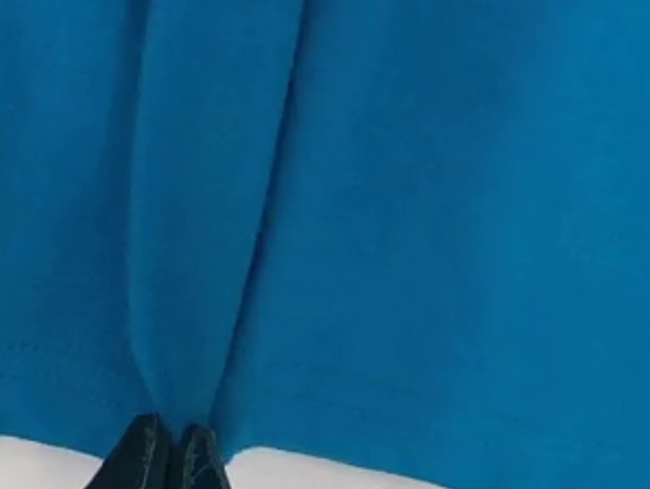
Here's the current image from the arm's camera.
(1) Tell me the distance from the camera to the point at column 500, row 260. Round it.
Solution: 6 in
(2) How far is it from the point at column 92, row 300 over to the point at column 46, row 396? Round it.
Solution: 1 in
(3) Quick one: the point at column 199, row 455 nearer the lens than the point at column 92, row 300? Reply YES or NO.
Solution: YES
(4) How far is the point at column 46, row 396 from where the picture was taken? Round it.
Solution: 6 in
(5) Give me the range from the camera to the point at column 49, row 156. Round it.
Solution: 6 in
